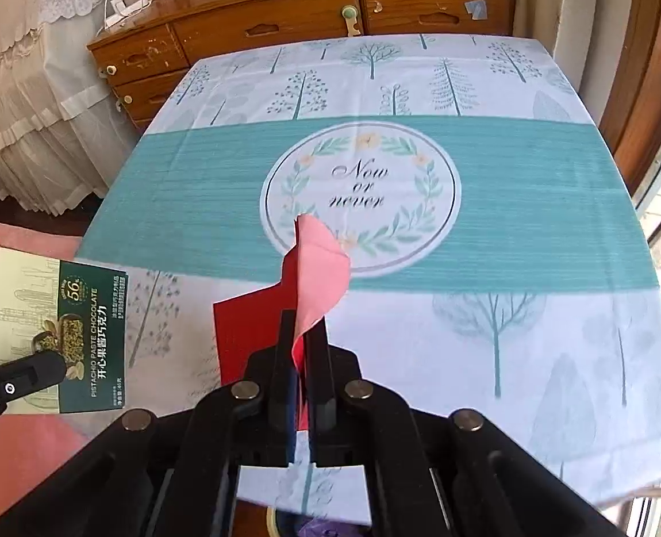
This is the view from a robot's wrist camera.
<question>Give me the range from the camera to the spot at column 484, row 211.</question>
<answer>12.5 in</answer>
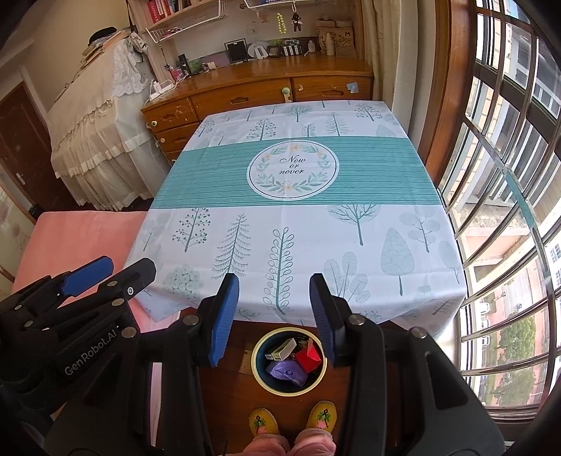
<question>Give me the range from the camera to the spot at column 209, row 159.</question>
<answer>22.4 in</answer>
